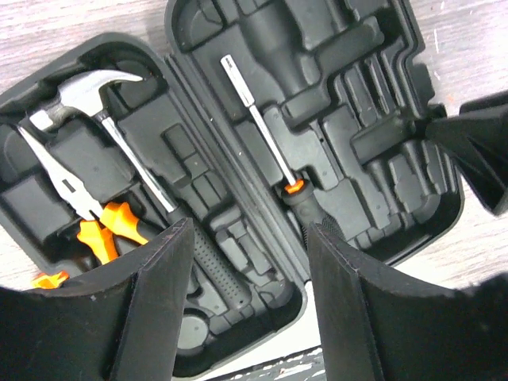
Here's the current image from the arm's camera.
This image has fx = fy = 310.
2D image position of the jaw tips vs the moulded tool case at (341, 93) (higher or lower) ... lower
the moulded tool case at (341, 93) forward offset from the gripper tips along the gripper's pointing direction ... 0.110 m
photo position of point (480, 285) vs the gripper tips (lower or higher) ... lower
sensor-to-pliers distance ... 0.217 m
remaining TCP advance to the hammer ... 0.085 m
